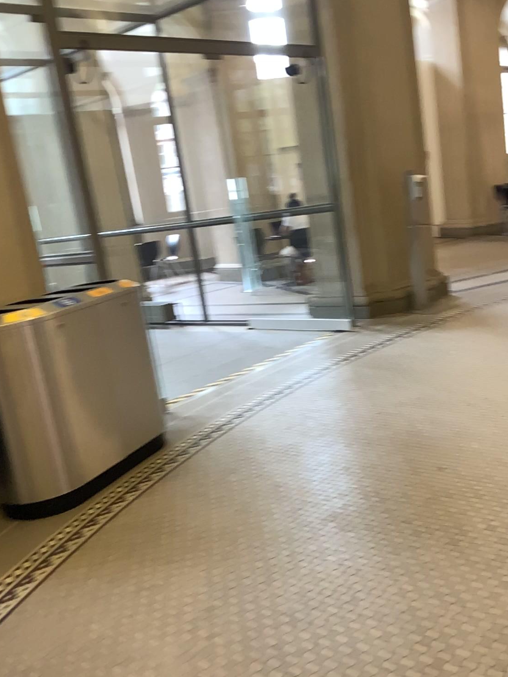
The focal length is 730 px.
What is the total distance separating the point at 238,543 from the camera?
301 centimetres

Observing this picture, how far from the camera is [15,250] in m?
4.24

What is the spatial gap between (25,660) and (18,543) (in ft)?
3.24

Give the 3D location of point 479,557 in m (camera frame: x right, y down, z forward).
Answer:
(0.82, 0.79, 2.62)

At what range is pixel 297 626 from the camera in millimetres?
2377

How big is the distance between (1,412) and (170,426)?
1.38m

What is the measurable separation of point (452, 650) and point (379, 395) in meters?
2.58

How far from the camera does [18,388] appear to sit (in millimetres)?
3458

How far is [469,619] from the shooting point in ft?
7.46

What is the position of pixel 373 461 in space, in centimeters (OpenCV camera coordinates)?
(60, 62, 365)

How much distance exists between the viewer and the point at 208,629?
2.44 metres

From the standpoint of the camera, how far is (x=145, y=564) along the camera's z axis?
296cm

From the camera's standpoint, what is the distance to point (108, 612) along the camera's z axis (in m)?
2.64

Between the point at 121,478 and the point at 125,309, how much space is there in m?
0.93

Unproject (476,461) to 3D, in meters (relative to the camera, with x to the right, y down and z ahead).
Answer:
(1.06, 0.58, 3.44)

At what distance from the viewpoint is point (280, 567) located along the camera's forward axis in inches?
109

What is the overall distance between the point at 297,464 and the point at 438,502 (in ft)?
2.88
